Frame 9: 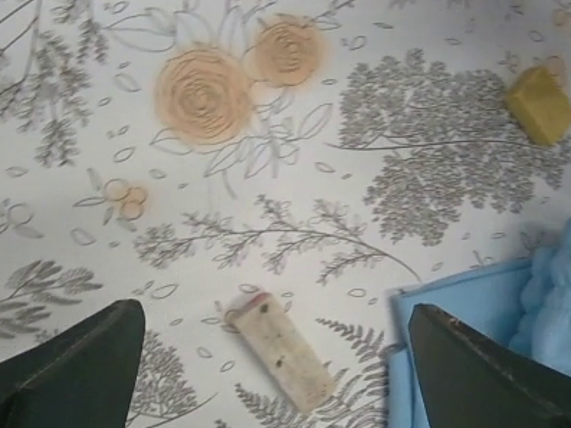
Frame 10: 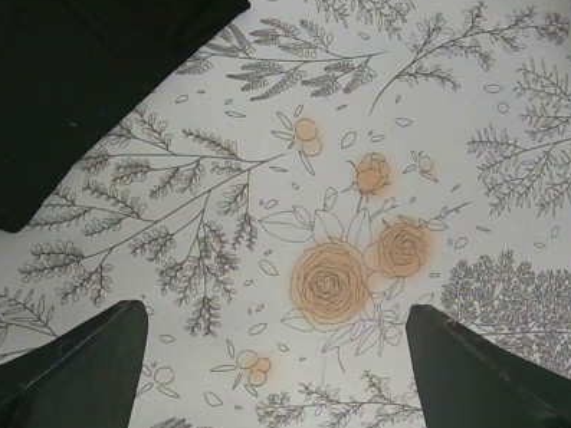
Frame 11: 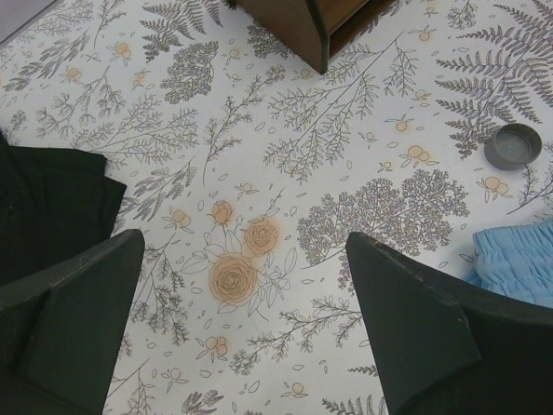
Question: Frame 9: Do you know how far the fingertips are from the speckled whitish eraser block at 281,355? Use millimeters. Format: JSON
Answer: {"value_mm": 94}

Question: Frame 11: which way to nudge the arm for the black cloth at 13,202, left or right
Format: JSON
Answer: {"value": "left"}

